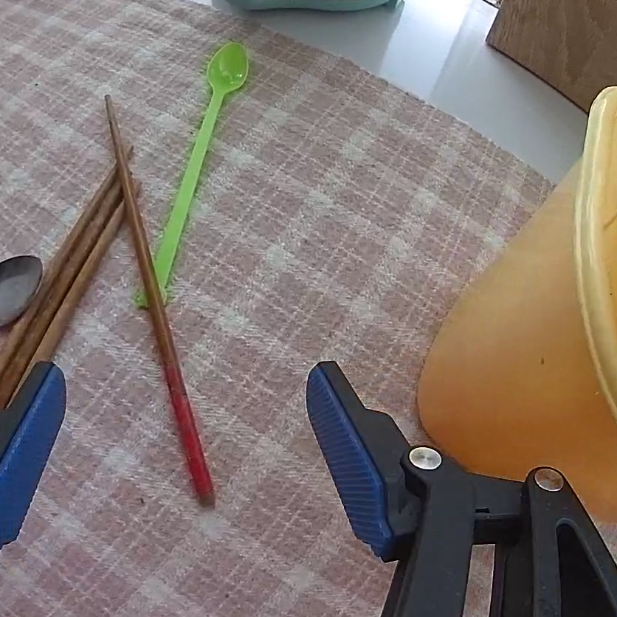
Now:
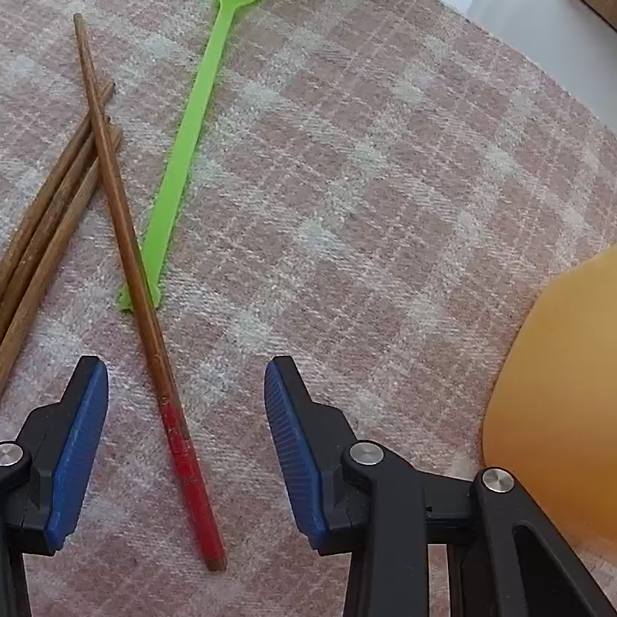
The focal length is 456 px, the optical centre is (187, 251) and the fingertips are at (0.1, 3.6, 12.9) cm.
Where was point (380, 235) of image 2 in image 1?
[328, 255]
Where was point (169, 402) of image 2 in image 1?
[172, 372]
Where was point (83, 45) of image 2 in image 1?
[112, 118]
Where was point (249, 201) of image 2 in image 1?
[231, 232]
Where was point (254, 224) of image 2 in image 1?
[234, 248]
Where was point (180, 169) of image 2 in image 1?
[182, 209]
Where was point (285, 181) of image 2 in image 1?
[257, 218]
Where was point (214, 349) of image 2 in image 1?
[205, 334]
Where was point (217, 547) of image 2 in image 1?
[207, 486]
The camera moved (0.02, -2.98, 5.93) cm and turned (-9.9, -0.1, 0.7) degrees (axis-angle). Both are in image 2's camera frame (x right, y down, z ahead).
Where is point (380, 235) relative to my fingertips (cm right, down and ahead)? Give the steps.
Match in image 1: (328, 255)
Lens distortion: large, but it mostly cancels out here
Corrected for the turn = (328, 255) rotated by (9.9, 0.1, -0.7) degrees = (330, 174)
Shift in y = 174 − 235 = -61 px
Pixels from centre = 174 − 251 = -77 px
Depth = (focal length × move down − pixels from centre × move ahead) / shift = (456 × (-2.98) − (-77) × 5.93) / (-61) = (-1358.88 − (-456.61)) / (-61) = -902.27 / (-61) = 14.8 cm
Right of the camera ≈ 6.7 cm
Down from the camera ≈ -0.5 cm
From the fingertips = (right, down, depth) − fingertips = (6.7, -0.5, 14.8) − (0.1, 3.6, 12.9) = (6.6, -4.1, 1.9) cm
Between the fingers? no
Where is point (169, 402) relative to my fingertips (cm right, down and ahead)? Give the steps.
Match in image 1: (172, 372)
Lens distortion: small
Corrected for the turn = (172, 372) rotated by (9.9, 0.1, -0.7) degrees = (174, 291)
Shift in y = 291 − 402 = -111 px
Pixels from centre = 291 − 251 = 40 px
Depth = (focal length × move down − pixels from centre × move ahead) / shift = (456 × (-2.98) − 40 × 5.93) / (-111) = (-1358.88 − 237.2) / (-111) = -1596.08 / (-111) = 14.4 cm
Right of the camera ≈ -0.6 cm
Down from the camera ≈ 5.0 cm
From the fingertips = (right, down, depth) − fingertips = (-0.6, 5.0, 14.4) − (0.1, 3.6, 12.9) = (-0.7, 1.4, 1.5) cm
Between the fingers? maybe
